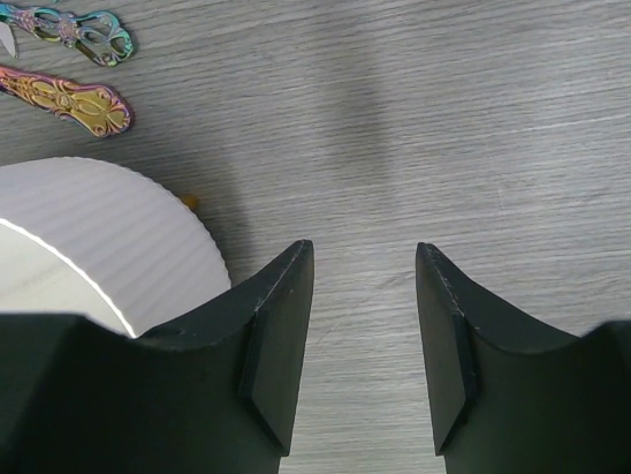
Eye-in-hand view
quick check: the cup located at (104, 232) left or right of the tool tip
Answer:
Left, no doubt.
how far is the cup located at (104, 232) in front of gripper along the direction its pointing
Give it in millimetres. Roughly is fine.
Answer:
About 12 millimetres.
